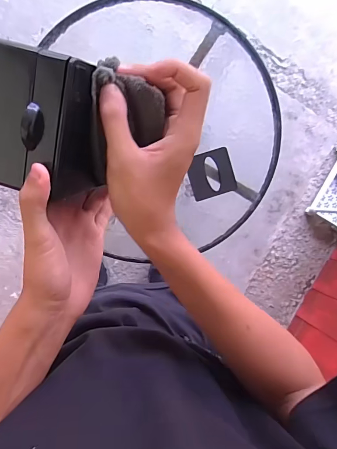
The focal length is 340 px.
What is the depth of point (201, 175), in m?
0.76
